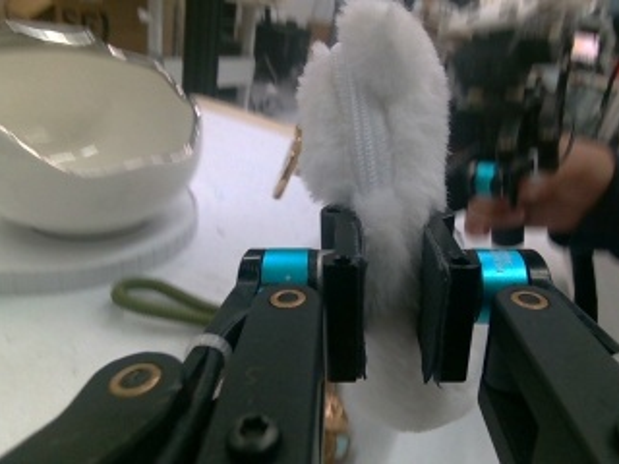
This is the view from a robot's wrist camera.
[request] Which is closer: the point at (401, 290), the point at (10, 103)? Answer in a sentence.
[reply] The point at (401, 290) sits closer.
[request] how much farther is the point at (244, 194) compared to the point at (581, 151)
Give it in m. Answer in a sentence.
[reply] The point at (244, 194) sits 0.138 m further back.
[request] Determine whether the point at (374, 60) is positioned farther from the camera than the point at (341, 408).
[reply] no
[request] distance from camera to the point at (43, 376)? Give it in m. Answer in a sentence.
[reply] It's 0.197 m away.
